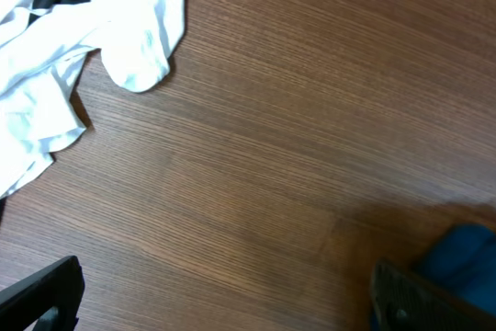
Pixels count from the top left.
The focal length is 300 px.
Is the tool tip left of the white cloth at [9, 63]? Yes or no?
No.
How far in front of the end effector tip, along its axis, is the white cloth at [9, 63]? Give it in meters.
Roughly 0.175 m.
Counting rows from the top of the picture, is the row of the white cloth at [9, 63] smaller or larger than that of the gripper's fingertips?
Smaller.
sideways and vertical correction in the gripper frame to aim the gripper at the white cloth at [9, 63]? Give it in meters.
Left: 0.174 m and up: 0.042 m.
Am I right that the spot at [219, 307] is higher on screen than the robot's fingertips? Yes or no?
No.
